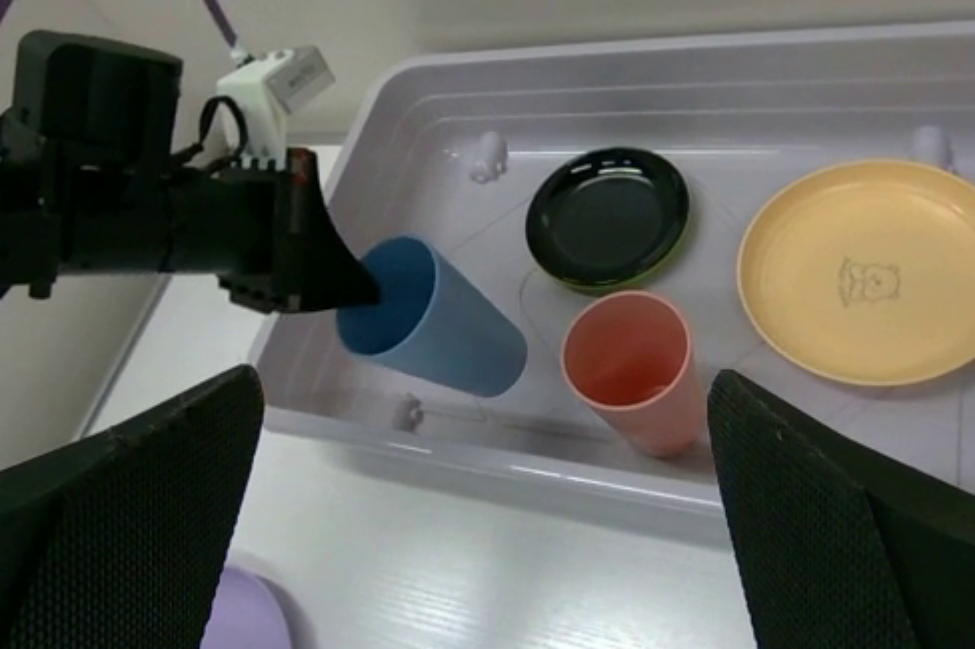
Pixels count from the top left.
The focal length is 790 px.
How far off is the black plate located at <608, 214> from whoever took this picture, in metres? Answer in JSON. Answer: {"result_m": 0.719}
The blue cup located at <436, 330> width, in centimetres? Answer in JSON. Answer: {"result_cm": 7.1}
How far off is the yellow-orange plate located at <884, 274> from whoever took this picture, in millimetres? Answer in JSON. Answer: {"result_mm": 604}
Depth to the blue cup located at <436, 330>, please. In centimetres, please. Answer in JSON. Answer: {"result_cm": 49.2}
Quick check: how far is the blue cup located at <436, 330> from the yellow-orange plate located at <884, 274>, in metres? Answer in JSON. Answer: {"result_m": 0.355}
